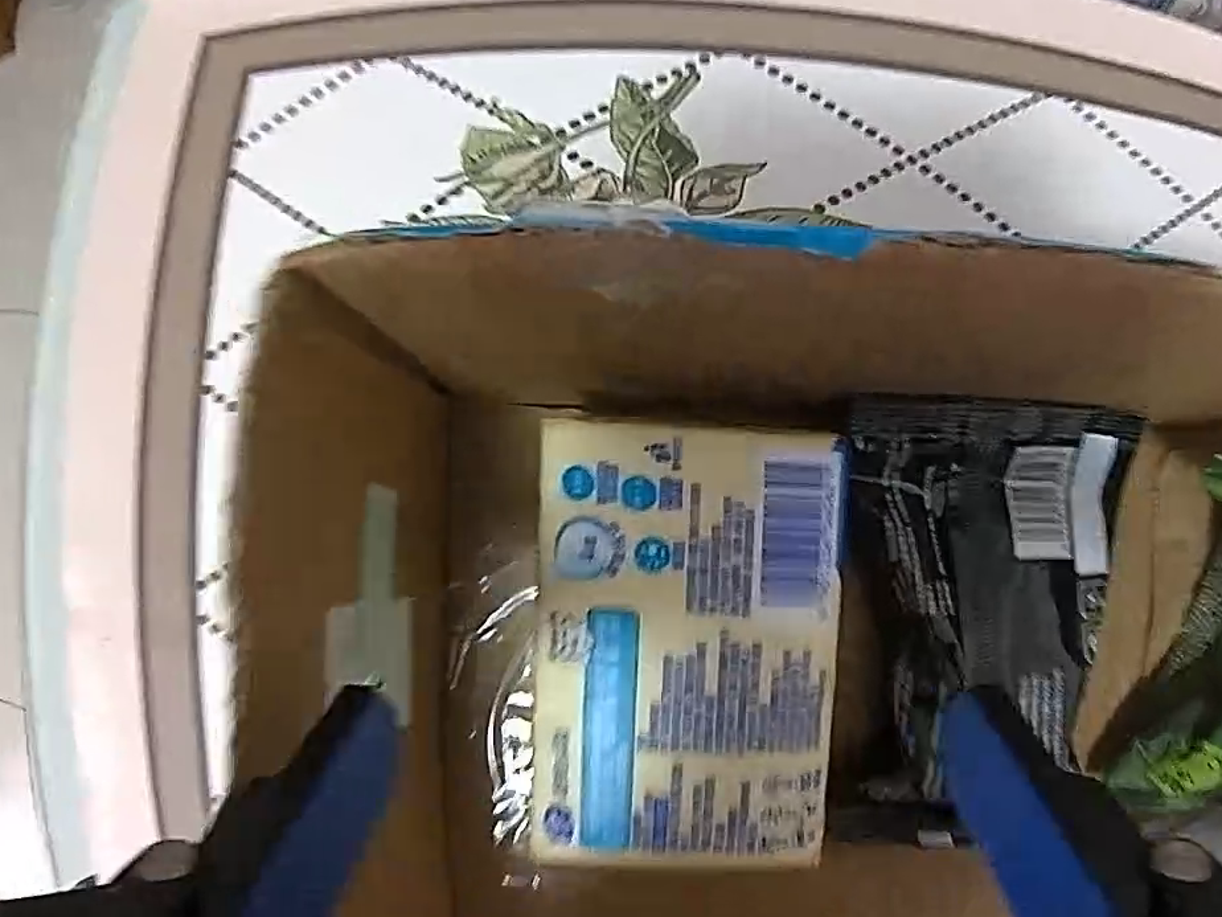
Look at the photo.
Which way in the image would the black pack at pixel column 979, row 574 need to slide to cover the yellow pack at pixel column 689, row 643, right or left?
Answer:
left
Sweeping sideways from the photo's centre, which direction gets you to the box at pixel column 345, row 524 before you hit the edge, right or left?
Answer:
left
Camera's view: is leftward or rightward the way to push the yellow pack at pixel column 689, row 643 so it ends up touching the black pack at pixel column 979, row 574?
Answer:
rightward
